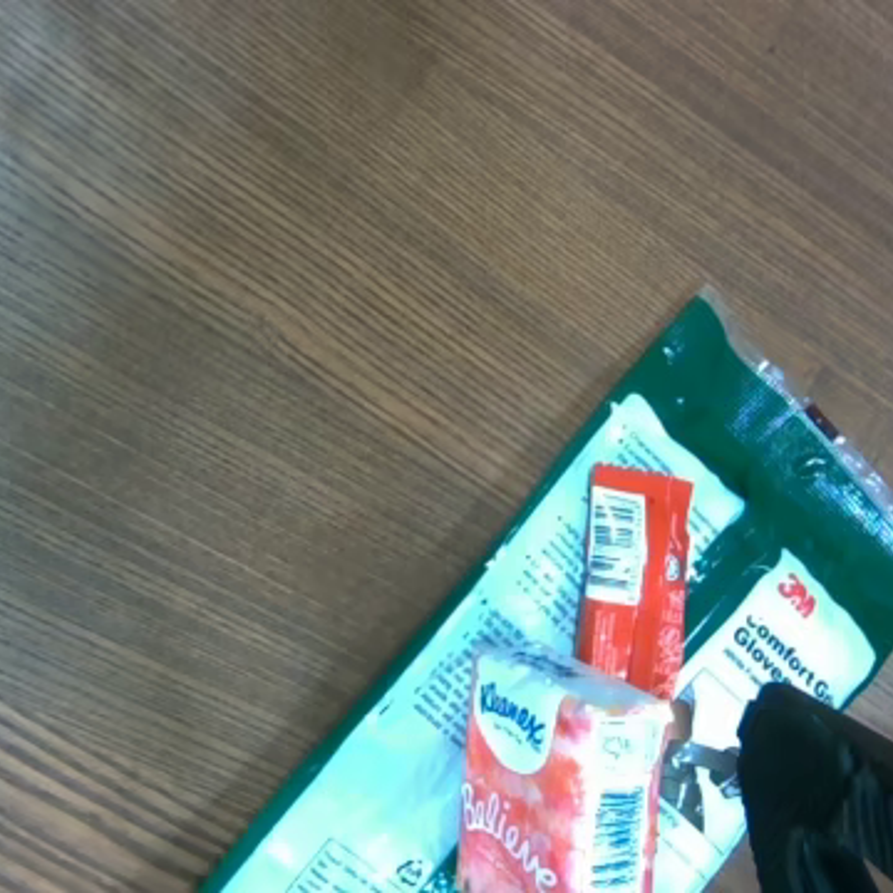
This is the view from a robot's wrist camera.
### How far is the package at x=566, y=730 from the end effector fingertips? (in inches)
4.4 inches

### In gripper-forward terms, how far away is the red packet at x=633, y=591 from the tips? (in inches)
4.6 inches

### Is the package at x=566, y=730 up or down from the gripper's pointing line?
Down

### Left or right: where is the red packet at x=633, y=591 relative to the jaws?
Right

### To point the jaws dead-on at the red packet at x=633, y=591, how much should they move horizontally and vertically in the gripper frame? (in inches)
3.4 inches right, then 2.5 inches down

